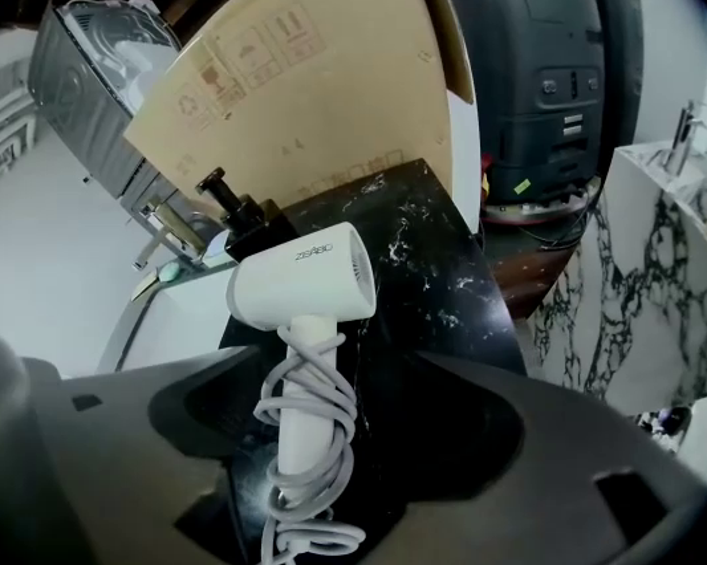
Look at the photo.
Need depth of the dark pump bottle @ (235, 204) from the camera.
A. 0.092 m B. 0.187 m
B. 0.187 m
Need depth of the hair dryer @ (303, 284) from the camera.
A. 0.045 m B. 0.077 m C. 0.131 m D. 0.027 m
C. 0.131 m
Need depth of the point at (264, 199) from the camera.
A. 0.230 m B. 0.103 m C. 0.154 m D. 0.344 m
D. 0.344 m
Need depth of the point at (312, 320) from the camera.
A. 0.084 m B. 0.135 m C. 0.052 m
B. 0.135 m
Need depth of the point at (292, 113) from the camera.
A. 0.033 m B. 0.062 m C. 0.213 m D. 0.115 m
C. 0.213 m
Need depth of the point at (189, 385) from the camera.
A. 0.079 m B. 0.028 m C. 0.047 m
C. 0.047 m
